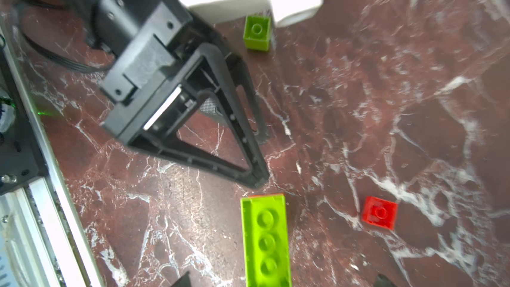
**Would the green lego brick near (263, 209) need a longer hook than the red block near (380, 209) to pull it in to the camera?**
No

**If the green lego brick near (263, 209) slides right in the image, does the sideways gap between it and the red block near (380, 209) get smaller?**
Yes

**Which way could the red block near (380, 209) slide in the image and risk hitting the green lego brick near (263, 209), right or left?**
Left

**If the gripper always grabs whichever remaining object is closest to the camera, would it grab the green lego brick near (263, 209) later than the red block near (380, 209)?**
No

